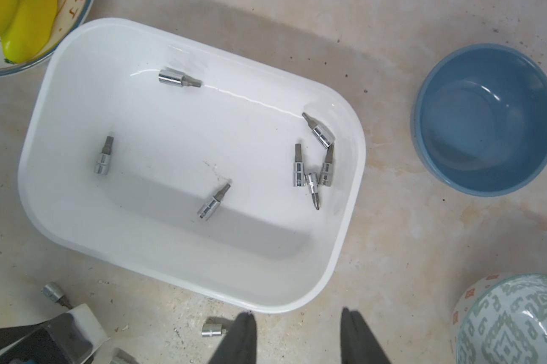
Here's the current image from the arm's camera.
For a narrow frame that holds only half the photo, right or left, which half should go in so the part of the blue bowl @ (488, 123) is included?
Answer:
right
To tow the grey-patterned bowl @ (532, 334) toward the nearer side edge of the picture, do you pull it left?
Answer:
no
